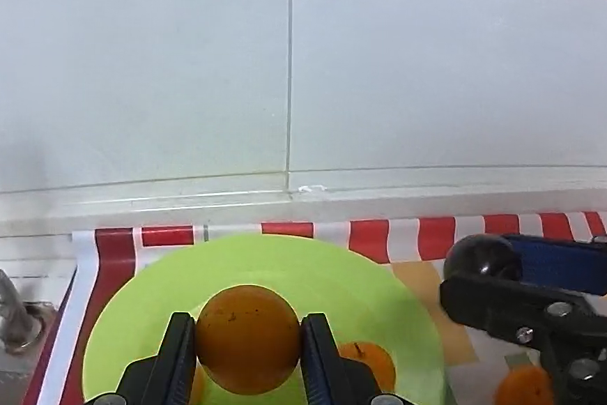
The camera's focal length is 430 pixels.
Quick check: width of the orange at (246, 332), in centimeters? Just the number. 2.8
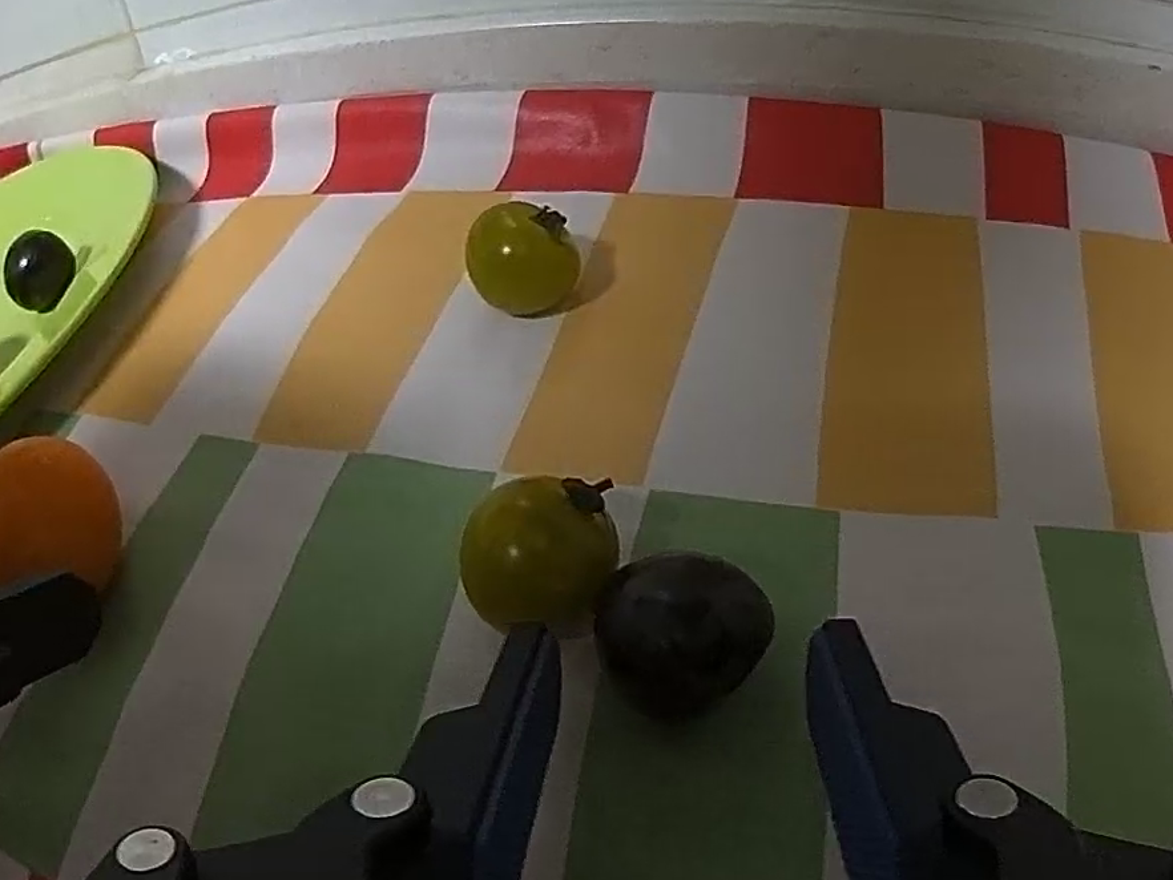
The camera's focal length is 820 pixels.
Quick check: width of the dark round fruit at (681, 621), in centimeters? Just the number. 2.6
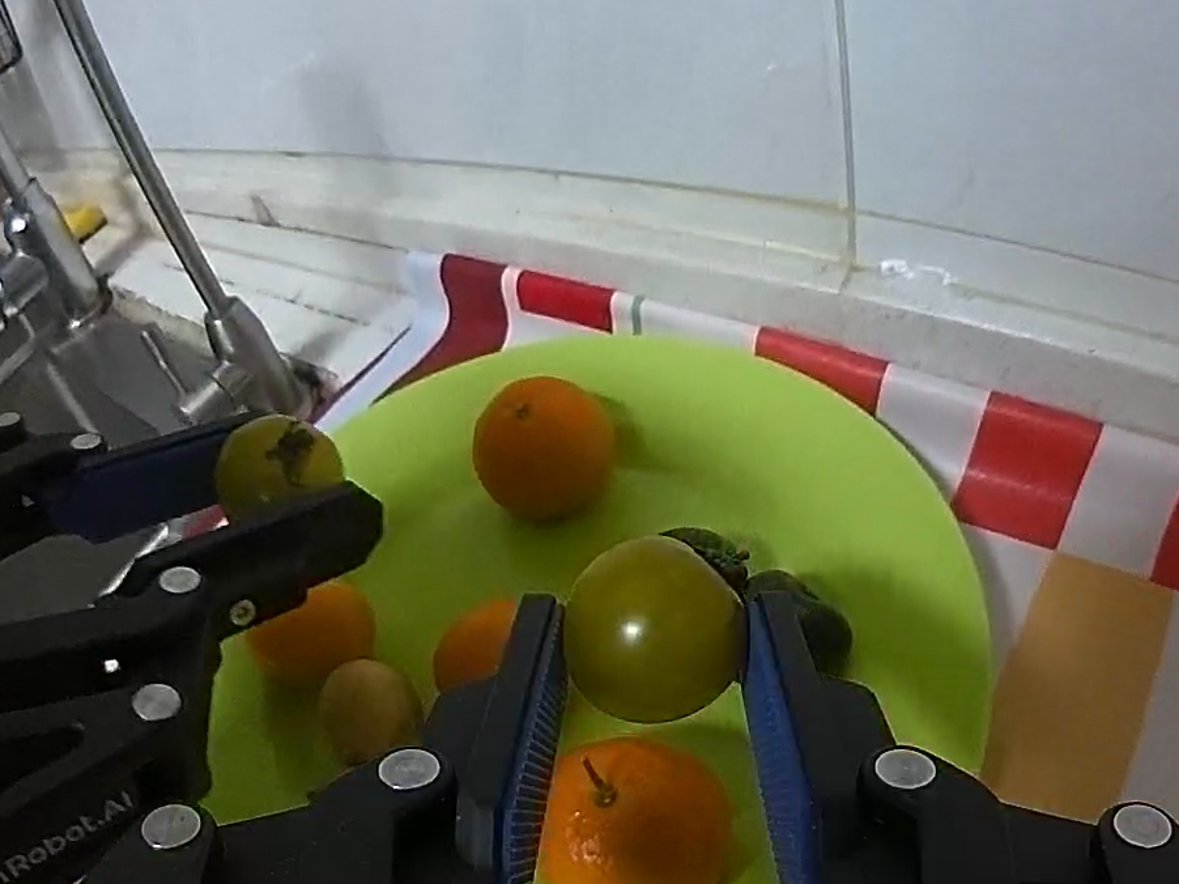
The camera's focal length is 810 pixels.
Quick check: width of the green tomato at (652, 630), in centimeters? Just the number. 2.7
